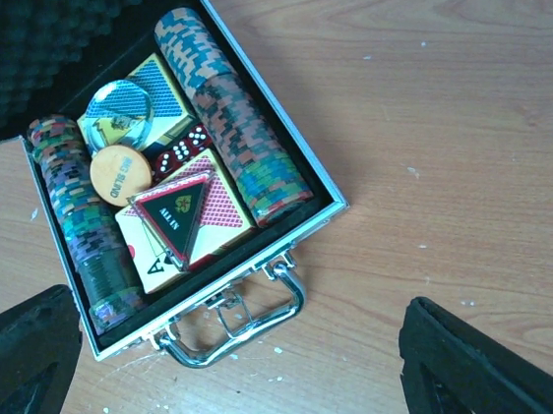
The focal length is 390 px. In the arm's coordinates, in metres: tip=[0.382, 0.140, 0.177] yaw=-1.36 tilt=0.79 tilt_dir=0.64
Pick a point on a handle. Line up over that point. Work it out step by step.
Handle: at (248, 325)
Spot straight below the gripper: (347, 279)
Gap right in the picture ≈ -0.066 m
Gap up in the picture ≈ -0.031 m
Picture right, in the arm's axes = (cos(yaw), sin(yaw)) = (cos(-1.36), sin(-1.36)) = (0.209, -0.978)
Picture up, in the arm's axes = (-sin(yaw), cos(yaw)) = (0.978, 0.209)
Move = gap right × picture right + gap up × picture up = -0.066 × (0.209, -0.978) + (-0.031) × (0.978, 0.209) = (-0.044, 0.058) m
New position = tip + move = (0.382, 0.140) + (-0.044, 0.058) = (0.338, 0.198) m
Distance to move = √((-0.044)² + 0.058²) = 0.073 m
Already lined up (within 0.02 m)? 0.073 ≥ 0.02, so no
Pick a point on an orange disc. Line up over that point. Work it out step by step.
Orange disc: at (120, 175)
Spot straight below the gripper: (347, 279)
Gap right in the picture ≈ -0.156 m
Gap up in the picture ≈ 0.075 m
Picture right, in the arm's axes = (cos(yaw), sin(yaw)) = (cos(-1.36), sin(-1.36)) = (0.209, -0.978)
Picture up, in the arm's axes = (-sin(yaw), cos(yaw)) = (0.978, 0.209)
Move = gap right × picture right + gap up × picture up = -0.156 × (0.209, -0.978) + 0.075 × (0.978, 0.209) = (0.041, 0.168) m
New position = tip + move = (0.382, 0.140) + (0.041, 0.168) = (0.423, 0.308) m
Distance to move = √(0.041² + 0.168²) = 0.173 m
Already lined up (within 0.02 m)? 0.173 ≥ 0.02, so no
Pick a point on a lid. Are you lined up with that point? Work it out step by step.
Lid: at (22, 30)
Spot straight below the gripper: (347, 279)
Gap right in the picture ≈ -0.195 m
Gap up in the picture ≈ 0.170 m
Picture right, in the arm's axes = (cos(yaw), sin(yaw)) = (cos(-1.36), sin(-1.36)) = (0.209, -0.978)
Picture up, in the arm's axes = (-sin(yaw), cos(yaw)) = (0.978, 0.209)
Move = gap right × picture right + gap up × picture up = -0.195 × (0.209, -0.978) + 0.170 × (0.978, 0.209) = (0.126, 0.226) m
New position = tip + move = (0.382, 0.140) + (0.126, 0.226) = (0.508, 0.366) m
Distance to move = √(0.126² + 0.226²) = 0.259 m
Lined up (within 0.02 m)? 0.259 ≥ 0.02, so no
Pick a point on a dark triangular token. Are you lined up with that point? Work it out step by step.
Dark triangular token: at (174, 217)
Spot straight below the gripper: (347, 279)
Gap right in the picture ≈ -0.109 m
Gap up in the picture ≈ 0.042 m
Picture right, in the arm's axes = (cos(yaw), sin(yaw)) = (cos(-1.36), sin(-1.36)) = (0.209, -0.978)
Picture up, in the arm's axes = (-sin(yaw), cos(yaw)) = (0.978, 0.209)
Move = gap right × picture right + gap up × picture up = -0.109 × (0.209, -0.978) + 0.042 × (0.978, 0.209) = (0.018, 0.115) m
New position = tip + move = (0.382, 0.140) + (0.018, 0.115) = (0.400, 0.255) m
Distance to move = √(0.018² + 0.115²) = 0.116 m
Lined up (within 0.02 m)? 0.116 ≥ 0.02, so no
